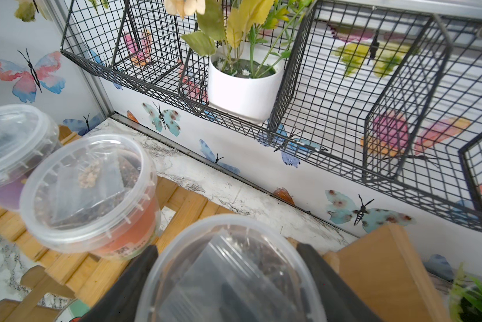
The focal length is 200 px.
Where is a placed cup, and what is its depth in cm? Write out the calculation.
Location: (90, 207)
Edges: (84, 251), (100, 135)
Apparent size = sqrt((100 - 84)^2 + (251 - 135)^2) = 117 px
Physical size: about 6.7 cm
Depth = focal length * physical size / apparent size = 200 * 6.7 / 117 = 11.5 cm
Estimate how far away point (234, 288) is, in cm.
7.9
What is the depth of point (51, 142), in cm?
14.5
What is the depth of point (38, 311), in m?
0.262
